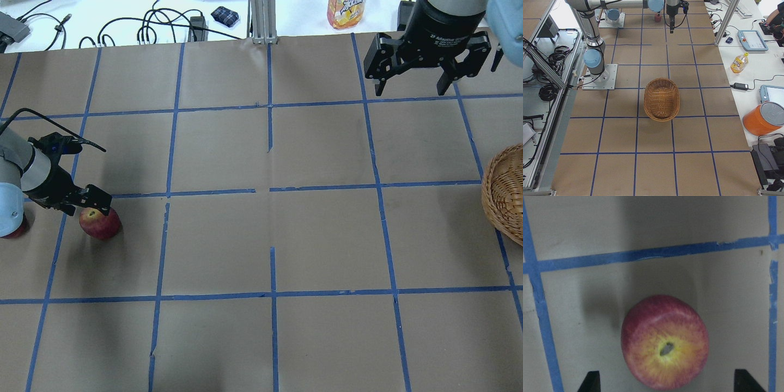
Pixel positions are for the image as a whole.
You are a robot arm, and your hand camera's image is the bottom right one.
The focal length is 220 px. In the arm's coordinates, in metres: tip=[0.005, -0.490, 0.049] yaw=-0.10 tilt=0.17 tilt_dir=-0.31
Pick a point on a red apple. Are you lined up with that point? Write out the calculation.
Red apple: at (664, 342)
Where the gripper would land: (662, 368)
Error right in the image ≈ 0.002 m
Error up in the image ≈ 0.020 m
Image right, in the arm's axes = (cos(yaw), sin(yaw)) = (cos(-0.10), sin(-0.10)) = (0.995, -0.100)
Image up, in the arm's axes = (-sin(yaw), cos(yaw)) = (0.100, 0.995)
Move = error right × image right + error up × image up = 0.002 × (0.995, -0.100) + 0.020 × (0.100, 0.995) = (0.004, 0.020) m
New position = tip + move = (0.005, -0.490) + (0.004, 0.020) = (0.009, -0.470) m
Length of the move = √(0.004² + 0.020²) = 0.02040 m
Lined up (within 0.02 m)? 0.02040 ≥ 0.02, so no
